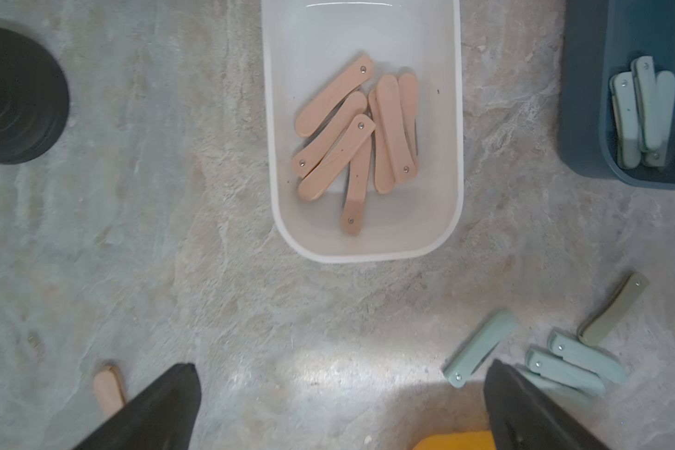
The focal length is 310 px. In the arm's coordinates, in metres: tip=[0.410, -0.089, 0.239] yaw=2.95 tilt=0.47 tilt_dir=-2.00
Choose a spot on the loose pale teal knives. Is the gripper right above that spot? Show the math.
Loose pale teal knives: pixel (574, 358)
Where the gripper would land: (320, 261)
Offset right in the picture ≈ 0.280 m
Offset up in the picture ≈ -0.117 m
Picture right, in the arm's axes = (cos(yaw), sin(yaw)) = (cos(2.95), sin(2.95)) = (-0.982, 0.190)
Picture up, in the arm's axes = (-sin(yaw), cos(yaw)) = (-0.190, -0.982)
Move = offset right × picture right + offset up × picture up = 0.280 × (-0.982, 0.190) + (-0.117) × (-0.190, -0.982) = (-0.253, 0.168) m
Target = tip + move = (0.410, -0.089) + (-0.253, 0.168) = (0.157, 0.079) m
Length of the move = √((-0.253)² + 0.168²) = 0.304 m
Lined up (within 0.02 m)? 0.304 ≥ 0.02, so no
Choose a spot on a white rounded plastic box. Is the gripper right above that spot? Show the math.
White rounded plastic box: pixel (357, 18)
Where the gripper would land: (320, 261)
Offset right in the picture ≈ 0.039 m
Offset up in the picture ≈ 0.214 m
Picture right, in the arm's axes = (cos(yaw), sin(yaw)) = (cos(2.95), sin(2.95)) = (-0.982, 0.190)
Picture up, in the arm's axes = (-sin(yaw), cos(yaw)) = (-0.190, -0.982)
Move = offset right × picture right + offset up × picture up = 0.039 × (-0.982, 0.190) + 0.214 × (-0.190, -0.982) = (-0.079, -0.203) m
Target = tip + move = (0.410, -0.089) + (-0.079, -0.203) = (0.331, -0.292) m
Length of the move = √((-0.079)² + (-0.203)²) = 0.218 m
Lined up (within 0.02 m)? 0.218 ≥ 0.02, so no
